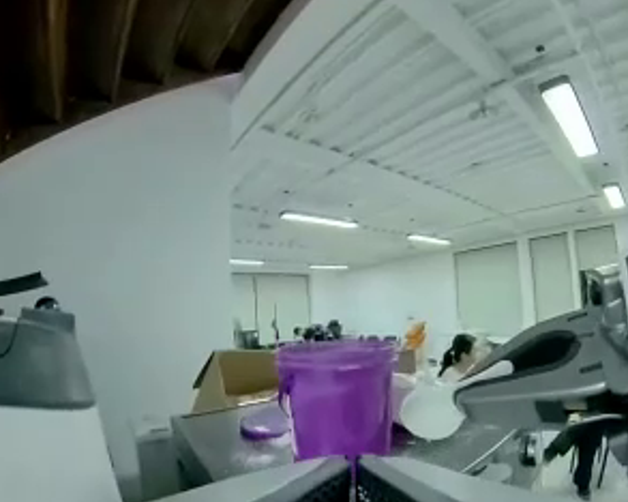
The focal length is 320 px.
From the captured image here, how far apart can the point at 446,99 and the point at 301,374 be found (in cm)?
252.3

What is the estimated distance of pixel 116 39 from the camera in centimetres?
105.9

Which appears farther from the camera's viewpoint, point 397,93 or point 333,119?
point 333,119

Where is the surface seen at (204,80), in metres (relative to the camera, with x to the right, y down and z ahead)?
(-0.622, -0.968, 1.727)

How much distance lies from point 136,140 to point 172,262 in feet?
2.12

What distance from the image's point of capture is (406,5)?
4.266 feet

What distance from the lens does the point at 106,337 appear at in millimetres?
1374

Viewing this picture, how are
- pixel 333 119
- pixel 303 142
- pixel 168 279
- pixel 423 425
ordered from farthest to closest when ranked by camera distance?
pixel 303 142 → pixel 333 119 → pixel 168 279 → pixel 423 425

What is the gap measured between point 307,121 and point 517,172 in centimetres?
242.9

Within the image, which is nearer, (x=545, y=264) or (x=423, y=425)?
(x=423, y=425)

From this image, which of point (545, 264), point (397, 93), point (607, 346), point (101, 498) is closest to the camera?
point (607, 346)

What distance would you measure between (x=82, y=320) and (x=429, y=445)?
152.5cm

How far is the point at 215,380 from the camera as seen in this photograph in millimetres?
1063

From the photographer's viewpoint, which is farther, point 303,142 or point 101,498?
point 303,142

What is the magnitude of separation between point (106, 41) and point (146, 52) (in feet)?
0.96

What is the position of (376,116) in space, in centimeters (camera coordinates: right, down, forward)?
(48.9, -110.6, 254.9)

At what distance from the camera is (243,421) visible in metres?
0.57

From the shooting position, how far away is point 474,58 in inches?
63.02

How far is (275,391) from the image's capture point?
128.8 cm

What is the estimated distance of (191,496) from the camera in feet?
0.23

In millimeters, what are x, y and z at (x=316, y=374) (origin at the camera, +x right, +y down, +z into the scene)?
(1, 140, 349)

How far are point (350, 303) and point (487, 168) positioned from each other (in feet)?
9.08

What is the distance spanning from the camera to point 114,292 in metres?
1.43
